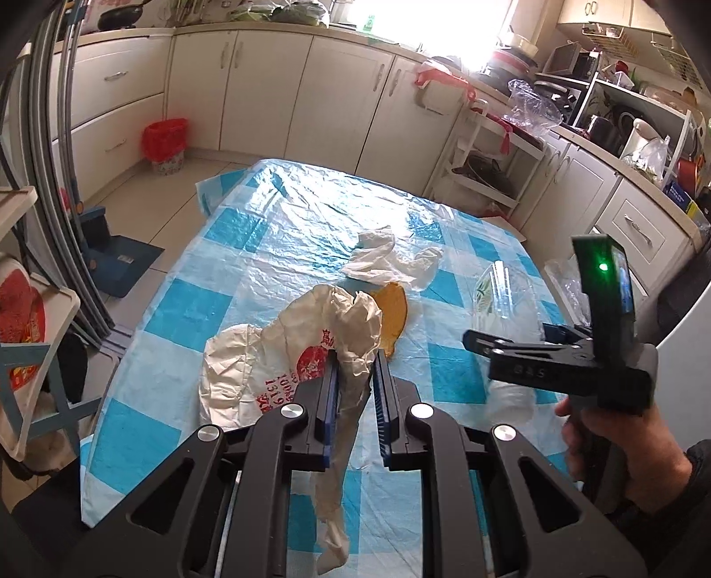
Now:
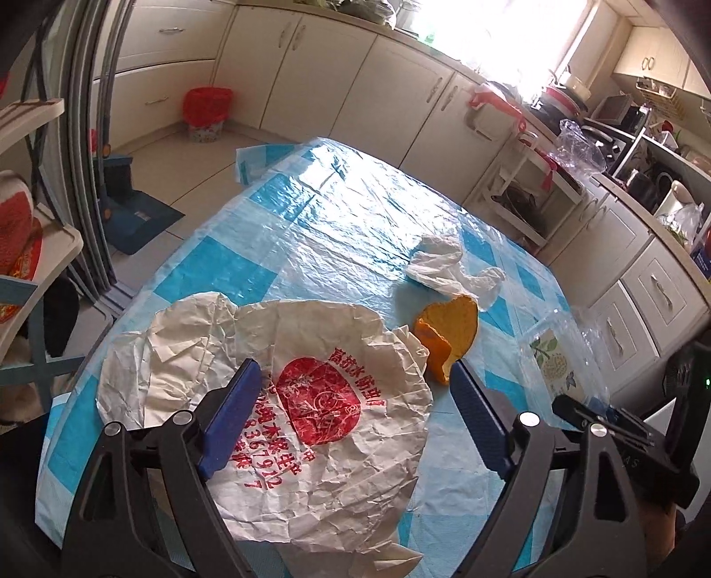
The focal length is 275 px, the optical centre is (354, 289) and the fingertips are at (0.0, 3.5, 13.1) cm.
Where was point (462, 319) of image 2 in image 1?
[391, 302]
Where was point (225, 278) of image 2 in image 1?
[193, 308]
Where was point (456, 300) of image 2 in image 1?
[386, 287]
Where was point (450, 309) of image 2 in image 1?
[382, 297]
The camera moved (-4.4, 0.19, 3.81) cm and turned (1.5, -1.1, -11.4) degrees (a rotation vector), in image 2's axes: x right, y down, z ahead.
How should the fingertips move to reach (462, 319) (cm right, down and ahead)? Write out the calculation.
Match in image 1: (391, 302)
Lens distortion: too large to triangulate
Depth by eye ~ 18.2 cm
Right of the camera ~ 7.6 cm
Down from the camera ~ 2.1 cm
From the fingertips = (right, down, depth) - fingertips = (7.6, 2.1, 18.2) - (0.0, 3.5, 13.1) = (7.6, -1.4, 5.1) cm
Between the fingers? no
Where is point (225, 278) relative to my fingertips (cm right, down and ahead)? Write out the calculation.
Match in image 1: (193, 308)
Lens distortion: too large to triangulate
Depth by eye ~ 14.7 cm
Right of the camera ~ -7.5 cm
Down from the camera ~ -0.6 cm
From the fingertips = (right, down, depth) - fingertips = (-7.5, -0.6, 14.7) - (0.0, 3.5, 13.1) = (-7.5, -4.1, 1.6) cm
Between the fingers? no
